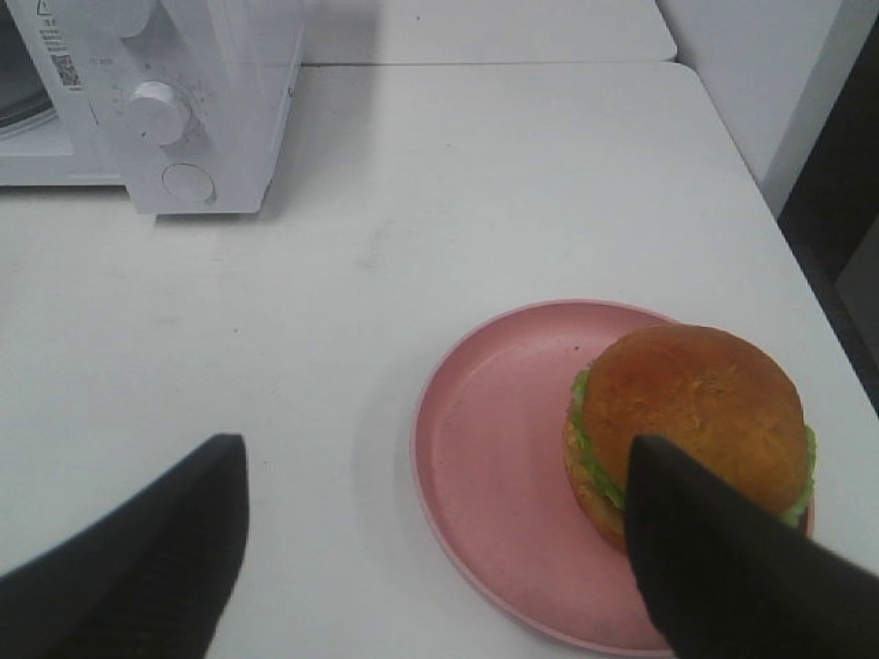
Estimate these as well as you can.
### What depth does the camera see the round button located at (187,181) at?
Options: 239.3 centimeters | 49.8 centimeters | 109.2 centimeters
49.8 centimeters

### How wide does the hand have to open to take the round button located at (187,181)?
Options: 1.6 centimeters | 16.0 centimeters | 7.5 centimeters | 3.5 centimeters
3.5 centimeters

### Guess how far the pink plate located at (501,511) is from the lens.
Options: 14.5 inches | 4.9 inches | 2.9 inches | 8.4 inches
14.5 inches

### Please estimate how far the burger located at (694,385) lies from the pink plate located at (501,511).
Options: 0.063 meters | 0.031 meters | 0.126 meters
0.126 meters

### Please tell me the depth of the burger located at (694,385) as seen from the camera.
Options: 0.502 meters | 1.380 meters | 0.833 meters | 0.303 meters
0.303 meters

